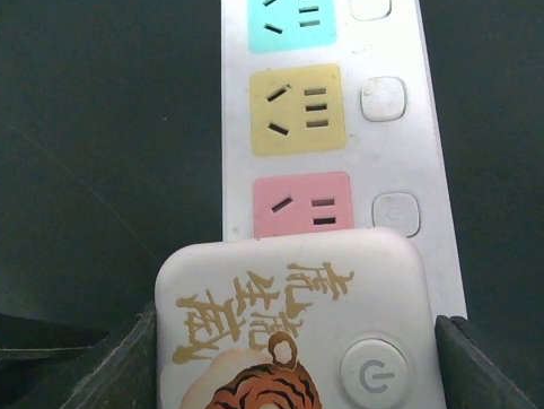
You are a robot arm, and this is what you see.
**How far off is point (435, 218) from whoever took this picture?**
14.3 cm.

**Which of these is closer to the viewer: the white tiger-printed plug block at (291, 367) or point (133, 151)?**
The white tiger-printed plug block at (291, 367).

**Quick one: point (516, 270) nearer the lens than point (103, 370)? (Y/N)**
N.

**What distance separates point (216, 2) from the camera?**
21.1 cm.

